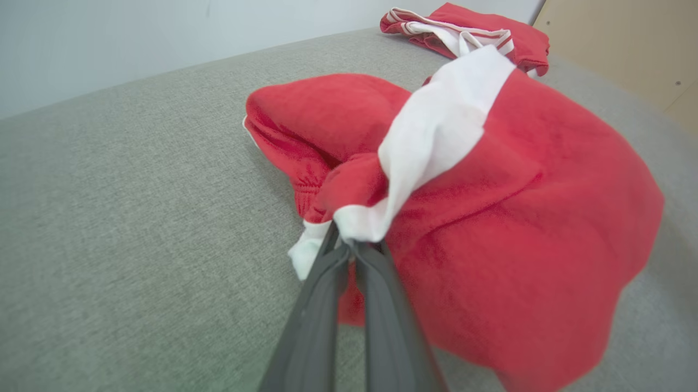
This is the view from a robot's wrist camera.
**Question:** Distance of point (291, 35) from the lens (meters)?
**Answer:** 0.465 m, roughly.

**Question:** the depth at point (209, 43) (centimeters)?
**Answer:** I'd say 38.5 cm.

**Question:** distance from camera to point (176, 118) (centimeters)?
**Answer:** Its depth is about 18.7 cm.

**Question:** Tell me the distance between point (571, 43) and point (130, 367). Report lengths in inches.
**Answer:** 44.4 in or so.

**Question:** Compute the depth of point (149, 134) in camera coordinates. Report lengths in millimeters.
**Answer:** Approximately 173 mm.

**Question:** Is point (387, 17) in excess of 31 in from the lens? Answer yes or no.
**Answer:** no

